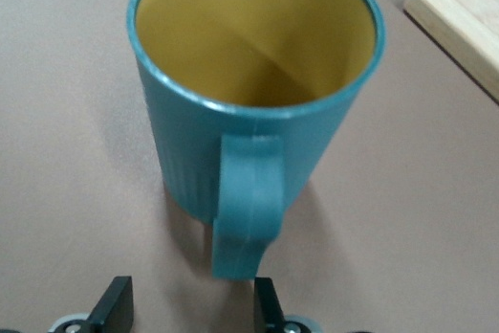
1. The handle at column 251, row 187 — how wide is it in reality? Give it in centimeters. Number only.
1.7
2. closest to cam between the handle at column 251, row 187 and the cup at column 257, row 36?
handle
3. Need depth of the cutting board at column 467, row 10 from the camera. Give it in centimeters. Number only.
25.2
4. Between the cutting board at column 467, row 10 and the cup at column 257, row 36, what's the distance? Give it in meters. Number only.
0.186
